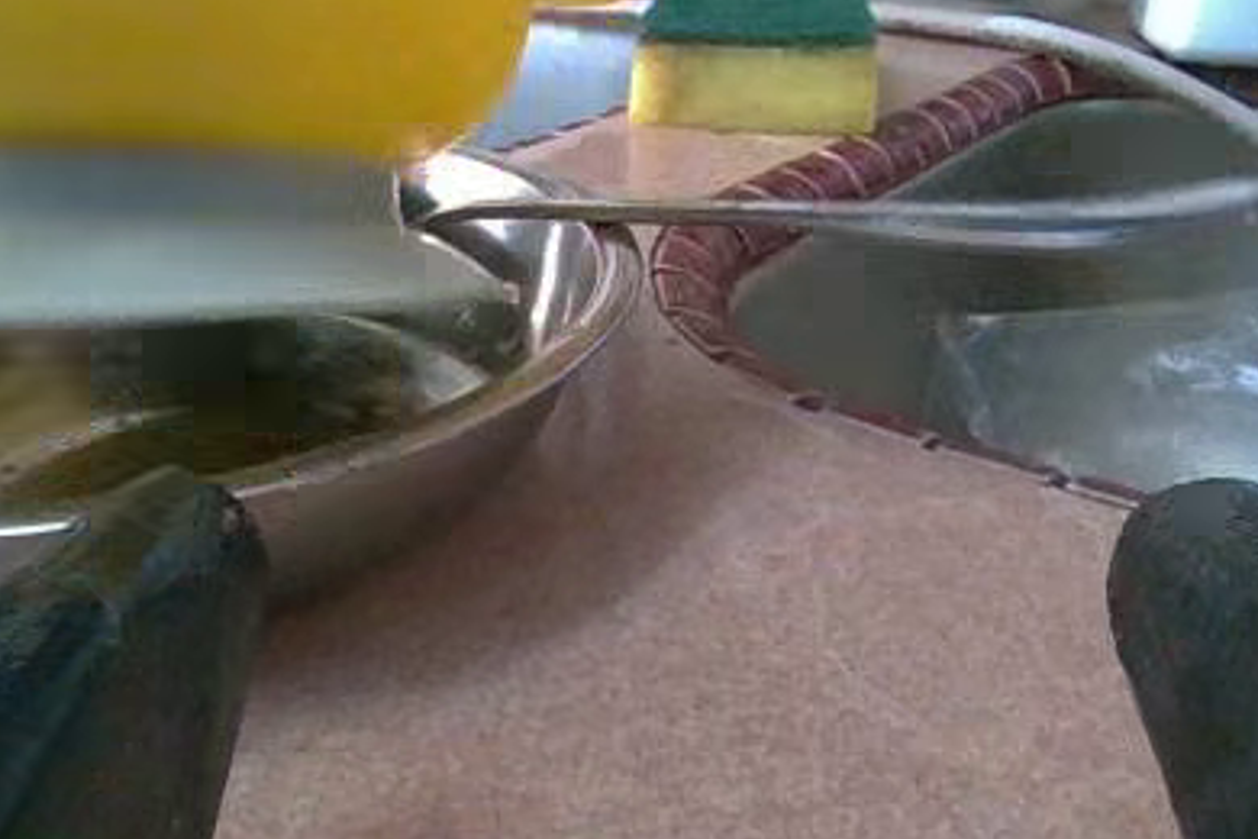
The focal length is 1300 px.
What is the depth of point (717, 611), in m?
0.158
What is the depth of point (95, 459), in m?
0.183
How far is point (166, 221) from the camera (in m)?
0.140
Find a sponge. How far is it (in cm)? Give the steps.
Location: (746, 50)
Endpoints: (638, 43), (876, 62)
Span in pixels = √((876 − 638)² + (62 − 43)²) = 239 px
Actual span ≈ 6.6 cm
Distance = focal length × actual span ÷ span in pixels = 1300 × 6.6 ÷ 239 = 35.9 cm
